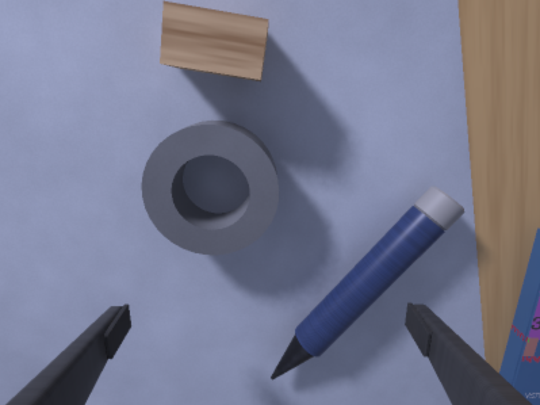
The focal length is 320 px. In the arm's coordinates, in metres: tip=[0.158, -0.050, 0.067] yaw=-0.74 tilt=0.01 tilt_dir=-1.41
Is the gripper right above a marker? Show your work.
Marker: pixel (371, 276)
Where the gripper would land: (268, 264)
Offset right in the picture ~ 0.047 m
Offset up in the picture ~ 0.002 m
Picture right, in the arm's axes = (cos(yaw), sin(yaw)) = (cos(-0.74), sin(-0.74)) = (0.738, -0.674)
Picture up, in the arm's axes = (-sin(yaw), cos(yaw)) = (0.674, 0.738)
Move = offset right * picture right + offset up * picture up = 0.047 * (0.738, -0.674) + 0.002 * (0.674, 0.738) = (0.036, -0.030) m
Goal = tip + move = (0.158, -0.050) + (0.036, -0.030) = (0.194, -0.080) m
Distance to move = sqrt(0.036**2 + (-0.030)**2) = 0.047 m
Lined up (within 0.02 m)? 0.047 >= 0.02, so no
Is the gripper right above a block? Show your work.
Block: pixel (213, 41)
Where the gripper would land: (268, 264)
Offset right in the picture ~ -0.019 m
Offset up in the picture ~ 0.101 m
Picture right, in the arm's axes = (cos(yaw), sin(yaw)) = (cos(-0.74), sin(-0.74)) = (0.738, -0.674)
Picture up, in the arm's axes = (-sin(yaw), cos(yaw)) = (0.674, 0.738)
Move = offset right * picture right + offset up * picture up = -0.019 * (0.738, -0.674) + 0.101 * (0.674, 0.738) = (0.054, 0.087) m
Goal = tip + move = (0.158, -0.050) + (0.054, 0.087) = (0.212, 0.037) m
Distance to move = sqrt(0.054**2 + 0.087**2) = 0.102 m
Lined up (within 0.02 m)? 0.102 >= 0.02, so no
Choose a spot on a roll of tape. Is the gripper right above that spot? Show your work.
Roll of tape: pixel (195, 220)
Where the gripper would land: (268, 264)
Offset right in the picture ~ -0.031 m
Offset up in the picture ~ 0.030 m
Picture right, in the arm's axes = (cos(yaw), sin(yaw)) = (cos(-0.74), sin(-0.74)) = (0.738, -0.674)
Picture up, in the arm's axes = (-sin(yaw), cos(yaw)) = (0.674, 0.738)
Move = offset right * picture right + offset up * picture up = -0.031 * (0.738, -0.674) + 0.030 * (0.674, 0.738) = (-0.003, 0.043) m
Goal = tip + move = (0.158, -0.050) + (-0.003, 0.043) = (0.155, -0.007) m
Distance to move = sqrt((-0.003)**2 + 0.043**2) = 0.043 m
Lined up (within 0.02 m)? 0.043 >= 0.02, so no
